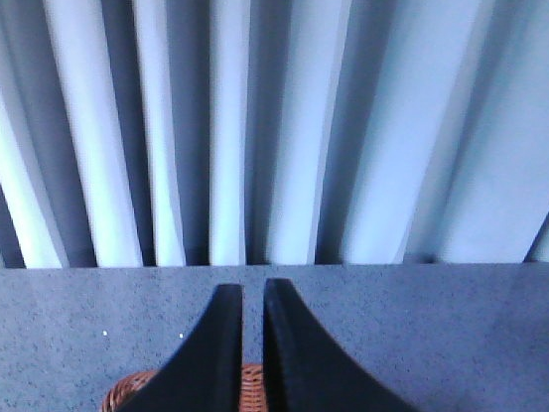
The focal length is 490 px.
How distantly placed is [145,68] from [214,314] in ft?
1.430

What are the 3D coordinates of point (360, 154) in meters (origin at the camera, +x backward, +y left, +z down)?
(-0.586, -0.104, -0.062)

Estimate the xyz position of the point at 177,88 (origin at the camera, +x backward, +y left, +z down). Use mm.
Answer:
(-520, 105, -126)

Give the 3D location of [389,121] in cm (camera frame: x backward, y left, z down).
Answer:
(-54.2, -12.8, -9.4)

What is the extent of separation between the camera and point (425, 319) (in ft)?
2.042

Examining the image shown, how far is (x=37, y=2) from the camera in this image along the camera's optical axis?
1.574ft

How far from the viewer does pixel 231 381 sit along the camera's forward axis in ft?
0.257

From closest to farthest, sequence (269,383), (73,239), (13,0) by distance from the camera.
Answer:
(269,383), (13,0), (73,239)

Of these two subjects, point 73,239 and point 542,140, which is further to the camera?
point 73,239

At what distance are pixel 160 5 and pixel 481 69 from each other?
0.346 metres

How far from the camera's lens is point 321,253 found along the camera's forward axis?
701mm

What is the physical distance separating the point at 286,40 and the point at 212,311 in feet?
1.427

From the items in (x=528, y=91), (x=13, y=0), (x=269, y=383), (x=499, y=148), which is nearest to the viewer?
(x=269, y=383)

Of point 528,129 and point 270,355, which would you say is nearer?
point 270,355

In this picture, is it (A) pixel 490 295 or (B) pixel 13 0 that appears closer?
(B) pixel 13 0

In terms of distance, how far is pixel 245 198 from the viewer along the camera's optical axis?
609mm

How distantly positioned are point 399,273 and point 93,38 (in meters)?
0.477

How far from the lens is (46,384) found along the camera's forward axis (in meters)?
0.507

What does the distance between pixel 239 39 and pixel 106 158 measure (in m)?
0.206

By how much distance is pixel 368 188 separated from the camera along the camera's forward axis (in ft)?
1.966

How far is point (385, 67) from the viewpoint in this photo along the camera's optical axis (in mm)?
512

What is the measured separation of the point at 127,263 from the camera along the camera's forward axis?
2.128ft

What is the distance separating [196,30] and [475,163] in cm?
36.8
